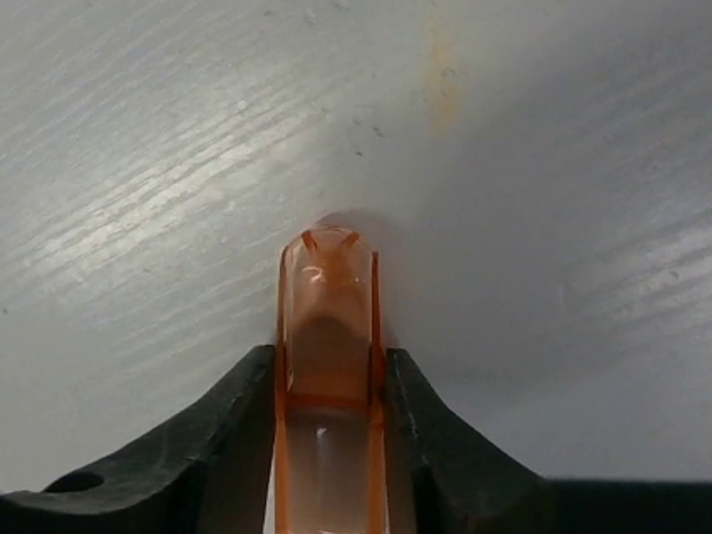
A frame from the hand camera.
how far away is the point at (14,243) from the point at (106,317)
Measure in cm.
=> Straight line: 2.7 centimetres.
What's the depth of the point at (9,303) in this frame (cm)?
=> The point at (9,303) sits about 15.6 centimetres away.
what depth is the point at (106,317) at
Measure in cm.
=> That's 15.4 centimetres.
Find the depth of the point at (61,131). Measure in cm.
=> About 14.2 centimetres.
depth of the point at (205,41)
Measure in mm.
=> Roughly 133 millimetres.
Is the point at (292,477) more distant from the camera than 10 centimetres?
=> Yes
